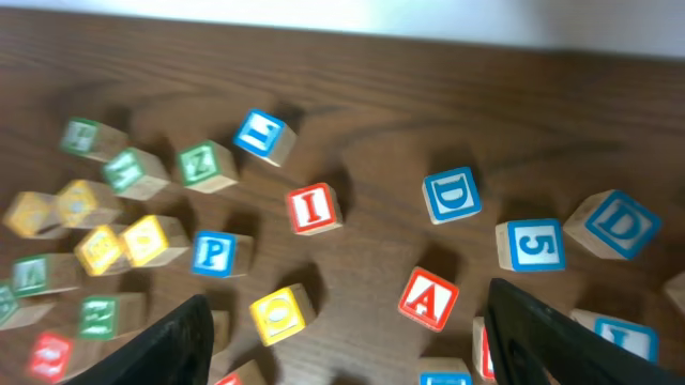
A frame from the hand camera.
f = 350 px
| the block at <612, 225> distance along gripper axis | 4.1 in |
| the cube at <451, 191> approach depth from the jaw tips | 5.2 in |
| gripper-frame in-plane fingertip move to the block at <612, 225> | Right by 6.3 in / down by 1.2 in |
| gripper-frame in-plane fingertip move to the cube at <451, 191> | Right by 2.8 in / down by 0.9 in |
